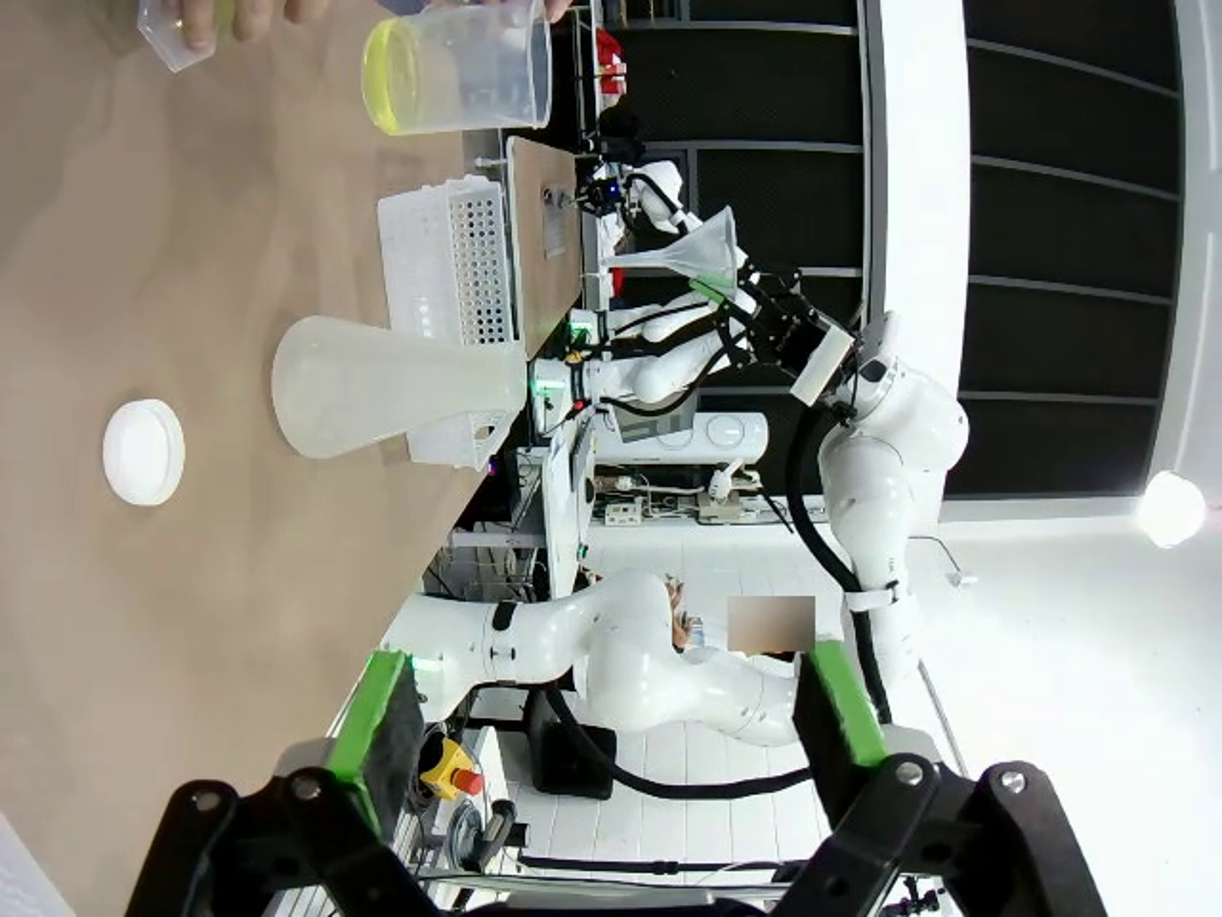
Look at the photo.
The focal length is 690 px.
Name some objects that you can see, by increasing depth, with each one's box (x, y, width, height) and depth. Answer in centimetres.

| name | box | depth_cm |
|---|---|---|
| white round lid | [103, 399, 82, 107] | 29.1 |
| white plastic basket | [378, 176, 141, 294] | 59.4 |
| white round lid | [657, 428, 36, 23] | 365.8 |

